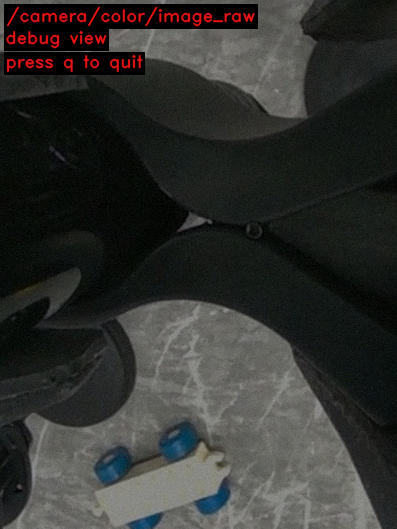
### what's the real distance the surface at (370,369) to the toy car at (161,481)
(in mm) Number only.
447

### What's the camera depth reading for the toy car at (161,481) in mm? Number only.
528

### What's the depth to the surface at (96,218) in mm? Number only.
101

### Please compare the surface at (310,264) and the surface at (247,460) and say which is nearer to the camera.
surface at (310,264)

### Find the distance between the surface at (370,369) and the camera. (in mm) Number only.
106

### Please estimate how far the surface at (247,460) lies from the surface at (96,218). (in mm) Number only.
458

